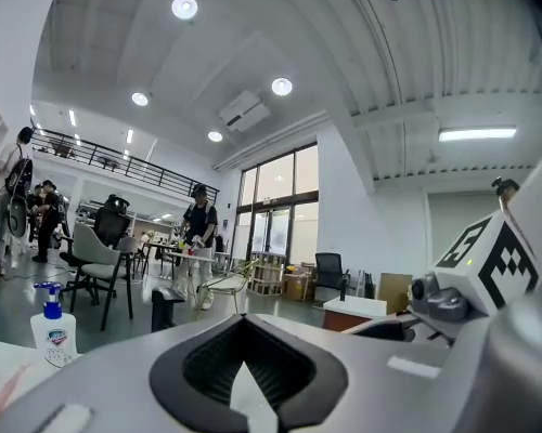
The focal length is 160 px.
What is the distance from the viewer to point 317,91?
1478 millimetres

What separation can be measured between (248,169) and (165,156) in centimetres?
342.8

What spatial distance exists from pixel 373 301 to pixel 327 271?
1.493m

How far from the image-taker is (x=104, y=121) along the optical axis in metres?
3.667

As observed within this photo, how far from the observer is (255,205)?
19.119 ft

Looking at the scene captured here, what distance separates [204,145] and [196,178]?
143.5 centimetres

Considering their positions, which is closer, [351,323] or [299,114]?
[351,323]

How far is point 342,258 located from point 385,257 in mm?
878

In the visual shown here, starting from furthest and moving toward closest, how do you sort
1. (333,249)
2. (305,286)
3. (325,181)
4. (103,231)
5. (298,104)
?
(298,104), (325,181), (333,249), (305,286), (103,231)

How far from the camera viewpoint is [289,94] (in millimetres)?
4422

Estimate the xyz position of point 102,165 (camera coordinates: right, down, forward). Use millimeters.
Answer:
(-5601, -1986, 3755)

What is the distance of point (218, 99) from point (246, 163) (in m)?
2.643

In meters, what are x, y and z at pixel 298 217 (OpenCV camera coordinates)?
(0.791, 0.009, 4.727)

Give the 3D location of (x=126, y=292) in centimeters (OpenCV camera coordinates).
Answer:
(-181.5, 95.6, 144.3)

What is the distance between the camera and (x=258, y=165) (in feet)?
20.842

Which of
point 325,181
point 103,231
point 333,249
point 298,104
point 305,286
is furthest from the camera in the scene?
point 298,104

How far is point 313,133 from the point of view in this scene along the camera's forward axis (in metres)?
4.714

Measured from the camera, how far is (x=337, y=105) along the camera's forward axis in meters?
1.650

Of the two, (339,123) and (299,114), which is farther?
(299,114)

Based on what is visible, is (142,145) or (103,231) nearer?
(103,231)

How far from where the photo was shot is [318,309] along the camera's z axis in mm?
2498

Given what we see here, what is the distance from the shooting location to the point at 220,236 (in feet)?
19.250

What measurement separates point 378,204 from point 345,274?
1673mm
